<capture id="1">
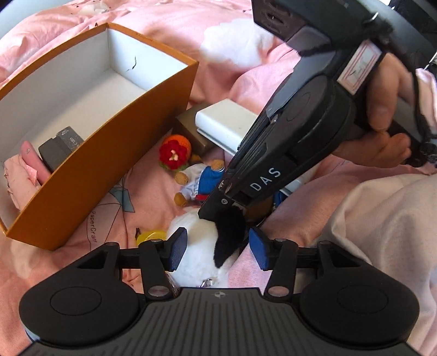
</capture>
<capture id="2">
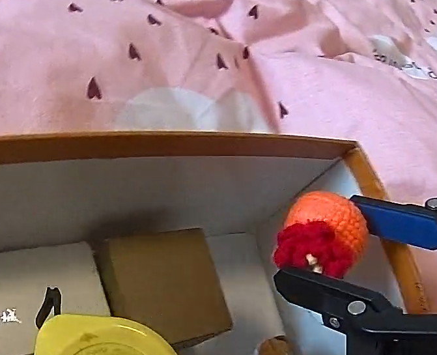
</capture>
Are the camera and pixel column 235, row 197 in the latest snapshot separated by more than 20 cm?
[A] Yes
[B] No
A
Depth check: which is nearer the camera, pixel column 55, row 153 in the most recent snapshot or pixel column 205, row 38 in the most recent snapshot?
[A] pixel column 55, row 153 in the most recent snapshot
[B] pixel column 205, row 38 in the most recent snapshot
A
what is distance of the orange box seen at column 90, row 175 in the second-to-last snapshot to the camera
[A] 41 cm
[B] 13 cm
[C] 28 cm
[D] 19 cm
D
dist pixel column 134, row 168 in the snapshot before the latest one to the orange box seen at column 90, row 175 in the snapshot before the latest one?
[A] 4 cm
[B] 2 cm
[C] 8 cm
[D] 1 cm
C
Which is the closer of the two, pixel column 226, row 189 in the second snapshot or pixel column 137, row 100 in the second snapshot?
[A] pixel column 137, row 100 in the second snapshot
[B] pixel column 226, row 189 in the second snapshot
B
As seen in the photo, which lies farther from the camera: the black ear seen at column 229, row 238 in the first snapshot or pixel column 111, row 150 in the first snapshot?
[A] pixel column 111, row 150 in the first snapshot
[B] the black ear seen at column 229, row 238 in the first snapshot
A
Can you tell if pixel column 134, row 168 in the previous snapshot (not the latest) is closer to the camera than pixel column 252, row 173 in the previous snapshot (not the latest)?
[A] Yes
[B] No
B
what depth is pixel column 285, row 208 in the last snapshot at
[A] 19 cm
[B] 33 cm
B
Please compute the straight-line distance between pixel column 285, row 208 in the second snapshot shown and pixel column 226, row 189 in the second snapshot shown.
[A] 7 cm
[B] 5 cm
A
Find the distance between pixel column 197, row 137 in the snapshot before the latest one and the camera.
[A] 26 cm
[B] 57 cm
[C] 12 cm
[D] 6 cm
A
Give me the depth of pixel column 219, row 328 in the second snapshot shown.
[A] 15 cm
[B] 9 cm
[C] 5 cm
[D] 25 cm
D
